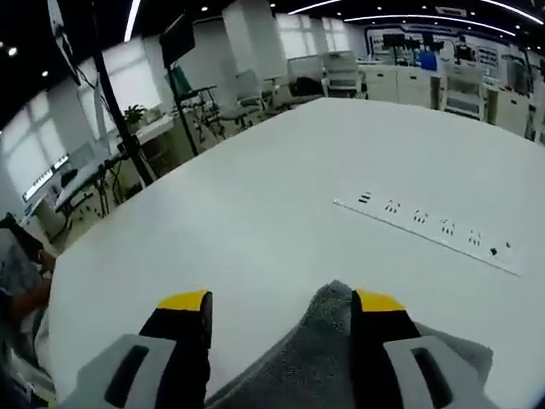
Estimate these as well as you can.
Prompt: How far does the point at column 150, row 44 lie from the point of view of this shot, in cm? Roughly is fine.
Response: 288 cm or so.

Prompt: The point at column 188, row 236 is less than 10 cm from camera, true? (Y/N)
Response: N

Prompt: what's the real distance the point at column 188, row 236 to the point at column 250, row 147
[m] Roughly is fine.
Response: Roughly 0.31 m.

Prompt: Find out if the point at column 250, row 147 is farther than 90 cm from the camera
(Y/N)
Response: N

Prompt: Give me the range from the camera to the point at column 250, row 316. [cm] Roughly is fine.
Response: Approximately 19 cm.

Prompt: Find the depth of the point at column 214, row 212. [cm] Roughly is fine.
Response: It's roughly 35 cm from the lens.

